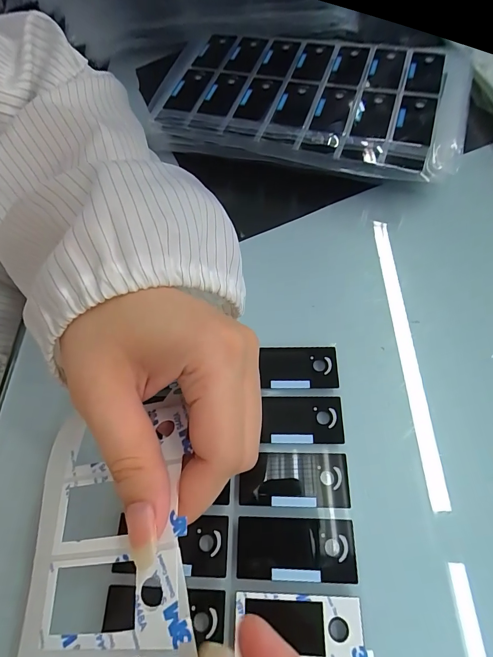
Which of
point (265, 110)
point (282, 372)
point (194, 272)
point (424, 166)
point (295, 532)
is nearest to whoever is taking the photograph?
point (194, 272)

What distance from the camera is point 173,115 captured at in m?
0.307

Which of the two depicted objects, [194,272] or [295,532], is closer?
[194,272]

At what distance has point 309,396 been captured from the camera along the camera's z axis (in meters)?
0.216

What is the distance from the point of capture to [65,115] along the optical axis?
21.4cm

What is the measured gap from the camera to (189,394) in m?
0.129

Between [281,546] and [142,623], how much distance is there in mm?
85

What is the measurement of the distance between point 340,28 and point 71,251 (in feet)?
1.287

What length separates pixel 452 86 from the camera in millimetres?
297

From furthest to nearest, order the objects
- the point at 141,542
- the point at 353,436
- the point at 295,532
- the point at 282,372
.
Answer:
the point at 353,436 > the point at 282,372 > the point at 295,532 > the point at 141,542

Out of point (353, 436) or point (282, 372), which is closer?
point (282, 372)

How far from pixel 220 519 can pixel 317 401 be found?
8.5 cm

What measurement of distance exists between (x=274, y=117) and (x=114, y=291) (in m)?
0.236

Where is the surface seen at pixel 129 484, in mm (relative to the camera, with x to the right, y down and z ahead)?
(-42, 56, 125)

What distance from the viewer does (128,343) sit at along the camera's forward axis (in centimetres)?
13.2

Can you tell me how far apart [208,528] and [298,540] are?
0.048m

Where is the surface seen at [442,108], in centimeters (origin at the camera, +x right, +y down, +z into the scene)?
(15.8, -17.7, 28.2)

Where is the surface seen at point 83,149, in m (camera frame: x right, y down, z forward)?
(-0.098, -0.108, 0.210)

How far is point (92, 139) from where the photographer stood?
21.0cm

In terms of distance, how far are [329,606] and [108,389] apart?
0.487 feet

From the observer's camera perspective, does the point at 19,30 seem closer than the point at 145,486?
No

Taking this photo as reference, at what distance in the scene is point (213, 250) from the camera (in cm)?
17.2

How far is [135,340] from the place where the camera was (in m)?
0.132
